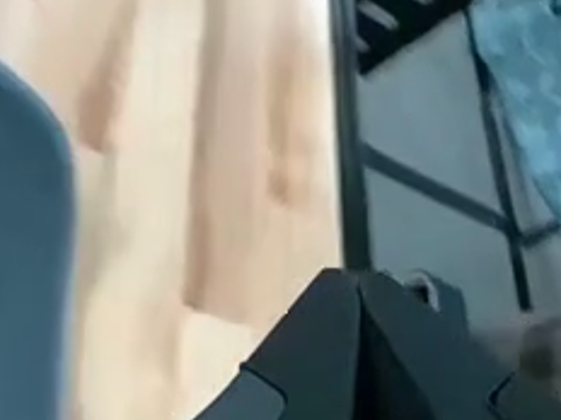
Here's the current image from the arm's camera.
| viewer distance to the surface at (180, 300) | 33 cm |
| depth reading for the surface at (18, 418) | 25 cm |
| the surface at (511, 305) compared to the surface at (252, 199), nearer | the surface at (252, 199) |
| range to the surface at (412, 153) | 218 cm |
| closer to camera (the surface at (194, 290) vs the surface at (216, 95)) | the surface at (194, 290) |
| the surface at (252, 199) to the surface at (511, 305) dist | 192 cm |
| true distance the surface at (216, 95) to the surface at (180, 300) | 12 cm |
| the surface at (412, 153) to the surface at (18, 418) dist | 199 cm |
